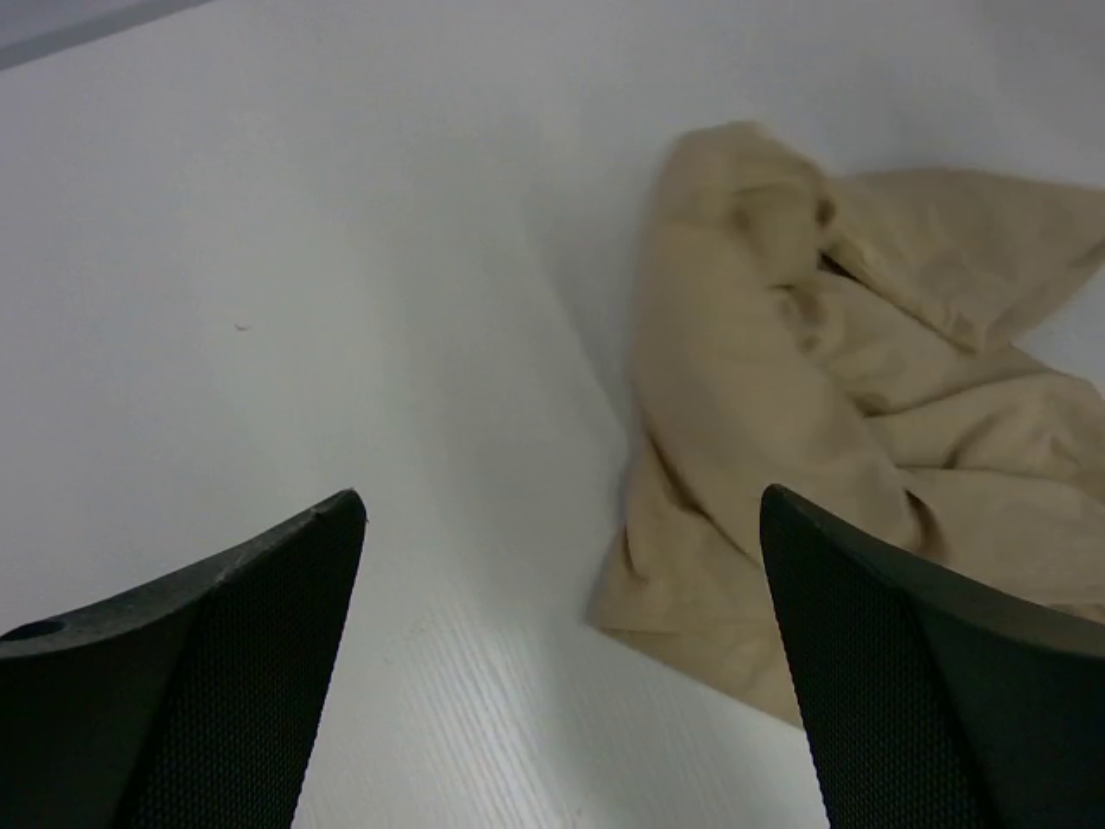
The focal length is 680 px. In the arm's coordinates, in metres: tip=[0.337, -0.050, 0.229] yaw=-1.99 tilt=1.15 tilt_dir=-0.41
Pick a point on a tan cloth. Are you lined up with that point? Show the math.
Tan cloth: at (876, 392)
Spot straight below the gripper: (563, 562)
Error right in the picture ≈ 0.170 m
Error up in the picture ≈ 0.089 m
Picture right, in the arm's axes = (cos(yaw), sin(yaw)) = (cos(-1.99), sin(-1.99)) = (-0.407, -0.913)
Picture up, in the arm's axes = (-sin(yaw), cos(yaw)) = (0.913, -0.407)
Move = error right · picture right + error up · picture up = 0.170 · (-0.407, -0.913) + 0.089 · (0.913, -0.407) = (0.012, -0.191) m
New position = tip + move = (0.337, -0.050) + (0.012, -0.191) = (0.349, -0.241) m
Distance to move = √(0.012² + (-0.191)²) = 0.191 m
Lined up (within 0.02 m)? 0.191 ≥ 0.02, so no
